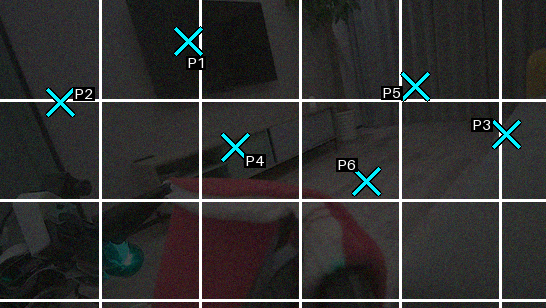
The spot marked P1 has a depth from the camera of 2.48 m.
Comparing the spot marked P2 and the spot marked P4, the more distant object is the spot marked P4.
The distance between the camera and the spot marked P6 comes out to 2.17 m.
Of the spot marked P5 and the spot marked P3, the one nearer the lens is the spot marked P3.
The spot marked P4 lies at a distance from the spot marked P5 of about 2.40 m.
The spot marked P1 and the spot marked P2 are 0.98 m apart.
